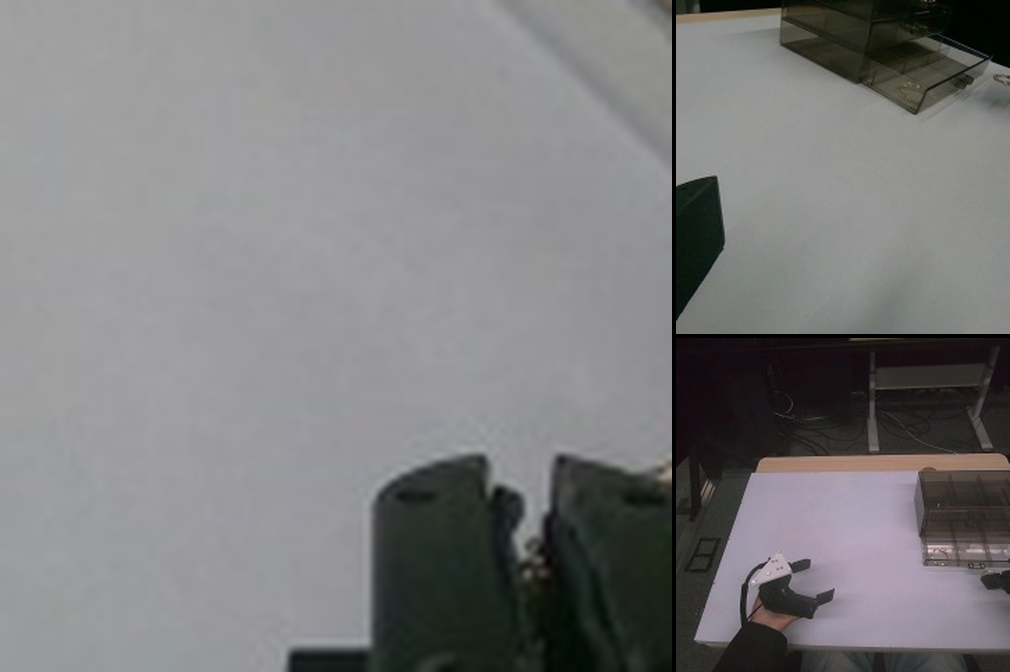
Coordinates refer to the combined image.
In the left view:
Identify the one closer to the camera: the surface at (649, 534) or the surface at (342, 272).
The surface at (649, 534).
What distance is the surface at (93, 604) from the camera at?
6.0 in.
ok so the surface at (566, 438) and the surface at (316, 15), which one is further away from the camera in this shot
The surface at (316, 15).
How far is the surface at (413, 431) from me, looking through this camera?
6.0 in.
